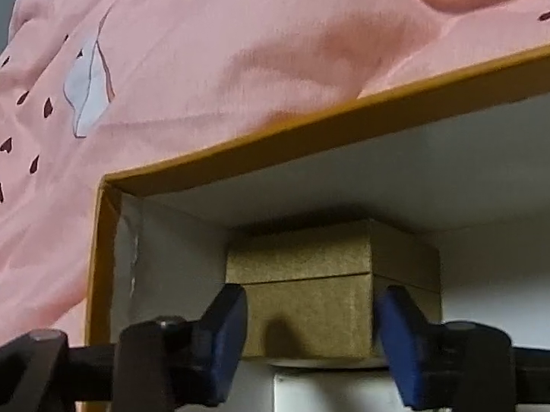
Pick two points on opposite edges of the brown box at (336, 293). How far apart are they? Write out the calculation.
Physical size ≈ 4.5 cm
Endpoints: (326, 227), (347, 364)
Size in pixels = √((347 − 326)² + (364 − 227)²) = 139 px
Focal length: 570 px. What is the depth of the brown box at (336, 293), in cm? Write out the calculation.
Depth = focal length × physical size ÷ size in pixels = 570 × 4.5 ÷ 139 = 18.5 cm
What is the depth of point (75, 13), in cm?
38.9
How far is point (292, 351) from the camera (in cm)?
17.5
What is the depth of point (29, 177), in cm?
39.2
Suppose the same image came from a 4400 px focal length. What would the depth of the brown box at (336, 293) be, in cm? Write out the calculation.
Depth = focal length × physical size ÷ size in pixels = 4400 × 4.5 ÷ 139 = 142.4 cm
